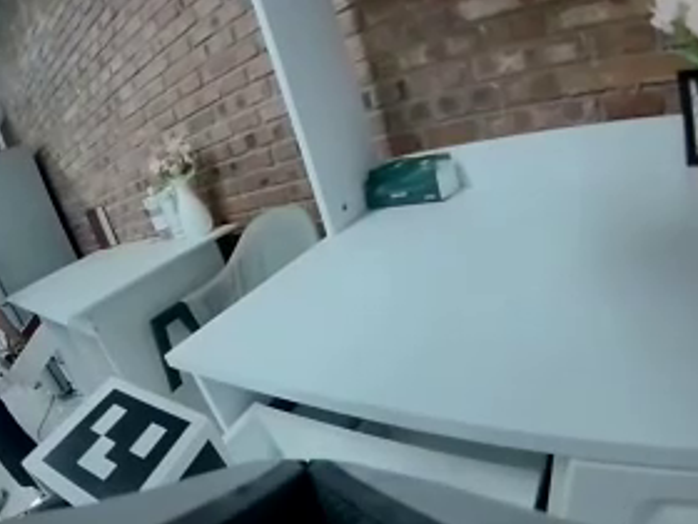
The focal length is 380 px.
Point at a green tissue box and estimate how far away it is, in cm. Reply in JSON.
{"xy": [425, 178], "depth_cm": 65.7}
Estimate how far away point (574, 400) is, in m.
0.191
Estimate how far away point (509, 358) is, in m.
0.245
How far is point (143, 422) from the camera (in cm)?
15.7
